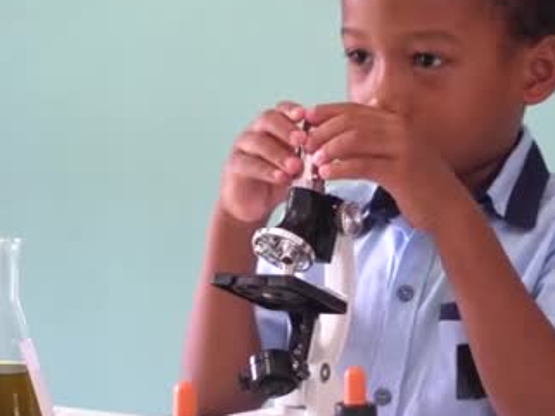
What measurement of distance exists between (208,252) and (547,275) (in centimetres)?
34

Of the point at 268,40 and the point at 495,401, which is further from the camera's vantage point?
the point at 268,40

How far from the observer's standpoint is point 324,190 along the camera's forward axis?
1.08m

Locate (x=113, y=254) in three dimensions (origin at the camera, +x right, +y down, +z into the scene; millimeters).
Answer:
(-320, 91, 2540)

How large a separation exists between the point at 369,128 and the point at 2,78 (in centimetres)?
170

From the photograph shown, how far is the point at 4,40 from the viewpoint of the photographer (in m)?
2.65

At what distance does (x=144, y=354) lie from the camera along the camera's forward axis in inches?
99.2

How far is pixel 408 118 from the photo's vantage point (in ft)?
4.22

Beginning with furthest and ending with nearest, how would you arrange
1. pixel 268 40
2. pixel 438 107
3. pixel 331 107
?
pixel 268 40 → pixel 438 107 → pixel 331 107

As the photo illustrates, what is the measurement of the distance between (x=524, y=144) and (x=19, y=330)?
22.8 inches

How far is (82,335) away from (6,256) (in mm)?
1491

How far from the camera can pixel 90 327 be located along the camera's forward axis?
258 cm

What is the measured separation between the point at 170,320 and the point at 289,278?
4.98 ft

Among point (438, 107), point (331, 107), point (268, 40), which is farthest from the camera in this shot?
point (268, 40)

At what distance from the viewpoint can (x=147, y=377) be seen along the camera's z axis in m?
2.52

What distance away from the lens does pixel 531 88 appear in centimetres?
141

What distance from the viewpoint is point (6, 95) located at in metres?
2.66

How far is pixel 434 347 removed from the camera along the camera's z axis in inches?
51.7

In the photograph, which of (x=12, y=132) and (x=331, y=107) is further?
(x=12, y=132)

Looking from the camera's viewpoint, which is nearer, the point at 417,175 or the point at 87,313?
the point at 417,175

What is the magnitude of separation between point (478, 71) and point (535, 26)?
115 mm

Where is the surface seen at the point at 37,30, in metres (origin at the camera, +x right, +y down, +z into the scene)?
(-0.48, -0.36, 2.61)

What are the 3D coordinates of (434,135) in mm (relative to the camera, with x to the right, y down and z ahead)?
(158, -73, 1306)
